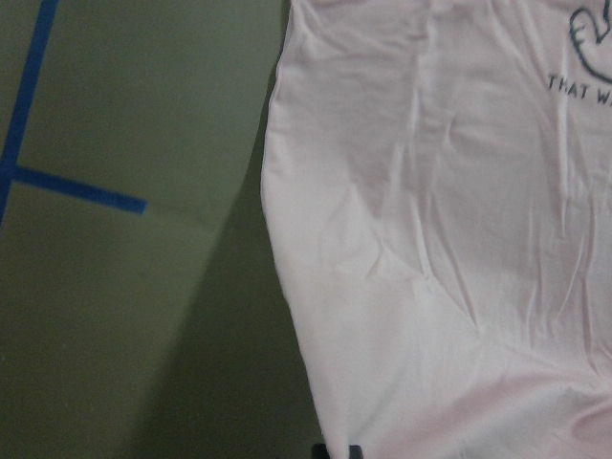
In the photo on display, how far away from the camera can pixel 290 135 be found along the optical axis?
12.55 inches

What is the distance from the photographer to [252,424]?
32.4 centimetres

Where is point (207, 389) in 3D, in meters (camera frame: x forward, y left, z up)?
(0.320, 0.071, -0.113)

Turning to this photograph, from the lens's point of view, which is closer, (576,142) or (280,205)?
(280,205)

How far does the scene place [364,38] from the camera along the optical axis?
0.32 metres

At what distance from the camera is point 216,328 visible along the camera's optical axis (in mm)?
320

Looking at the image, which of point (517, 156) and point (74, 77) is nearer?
point (74, 77)

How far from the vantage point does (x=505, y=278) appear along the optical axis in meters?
0.34

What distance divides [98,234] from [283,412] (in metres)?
0.18

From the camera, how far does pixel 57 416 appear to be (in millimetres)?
309

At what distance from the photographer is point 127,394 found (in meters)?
0.31

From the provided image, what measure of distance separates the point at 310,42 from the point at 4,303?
10.98 inches

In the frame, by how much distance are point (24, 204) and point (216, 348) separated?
0.17 meters

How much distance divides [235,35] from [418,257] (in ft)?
0.68

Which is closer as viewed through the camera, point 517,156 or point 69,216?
point 69,216

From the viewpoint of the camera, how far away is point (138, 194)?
1.022 feet

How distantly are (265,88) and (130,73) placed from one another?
0.307 feet

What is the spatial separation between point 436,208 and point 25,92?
0.30 metres

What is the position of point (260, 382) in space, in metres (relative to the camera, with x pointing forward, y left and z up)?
(0.323, 0.033, -0.109)

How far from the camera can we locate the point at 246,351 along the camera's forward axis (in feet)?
1.06

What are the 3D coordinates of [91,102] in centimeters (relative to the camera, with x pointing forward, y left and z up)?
(30.7, 14.8, 8.9)
